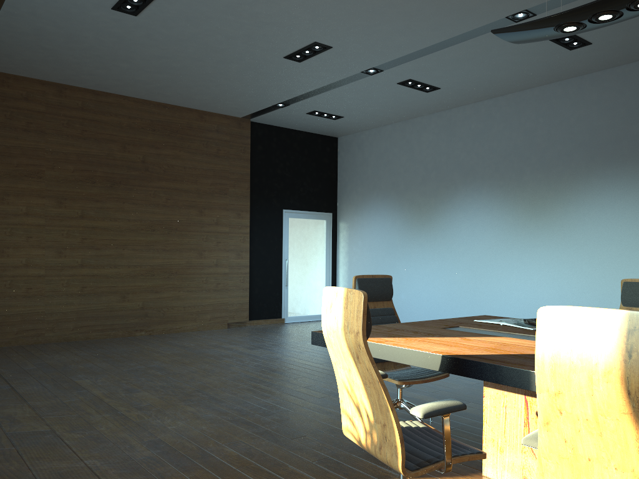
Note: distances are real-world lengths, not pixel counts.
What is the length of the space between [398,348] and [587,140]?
5.84m

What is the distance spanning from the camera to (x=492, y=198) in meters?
8.43

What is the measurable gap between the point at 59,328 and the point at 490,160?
22.5 feet

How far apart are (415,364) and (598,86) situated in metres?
6.14

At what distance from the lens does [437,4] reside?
5.35m

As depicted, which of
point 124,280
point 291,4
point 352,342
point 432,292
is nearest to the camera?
point 352,342

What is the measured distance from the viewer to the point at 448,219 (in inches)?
358

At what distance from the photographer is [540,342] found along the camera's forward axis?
1585mm

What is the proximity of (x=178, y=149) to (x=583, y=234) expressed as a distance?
6.24m

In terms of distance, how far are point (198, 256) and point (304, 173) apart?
280 centimetres

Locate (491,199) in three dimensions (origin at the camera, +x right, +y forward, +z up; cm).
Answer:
(263, 844, 100)

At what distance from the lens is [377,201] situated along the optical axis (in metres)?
10.4

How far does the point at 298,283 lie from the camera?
10752 millimetres

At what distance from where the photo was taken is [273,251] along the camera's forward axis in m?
10.3

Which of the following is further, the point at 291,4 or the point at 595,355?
the point at 291,4

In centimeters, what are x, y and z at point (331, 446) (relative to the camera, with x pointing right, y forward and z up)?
(8, 365, -120)

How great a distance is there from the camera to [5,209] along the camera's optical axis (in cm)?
751

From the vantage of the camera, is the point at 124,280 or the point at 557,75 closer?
the point at 557,75

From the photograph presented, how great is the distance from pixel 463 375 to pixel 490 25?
4.64m

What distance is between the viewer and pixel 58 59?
22.8 feet

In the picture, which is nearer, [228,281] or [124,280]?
[124,280]

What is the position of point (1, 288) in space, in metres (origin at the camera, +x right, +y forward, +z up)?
(-4.31, 7.49, -0.32)

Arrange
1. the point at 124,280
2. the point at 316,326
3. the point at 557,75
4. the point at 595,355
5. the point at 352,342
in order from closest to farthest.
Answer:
the point at 595,355 < the point at 352,342 < the point at 557,75 < the point at 124,280 < the point at 316,326
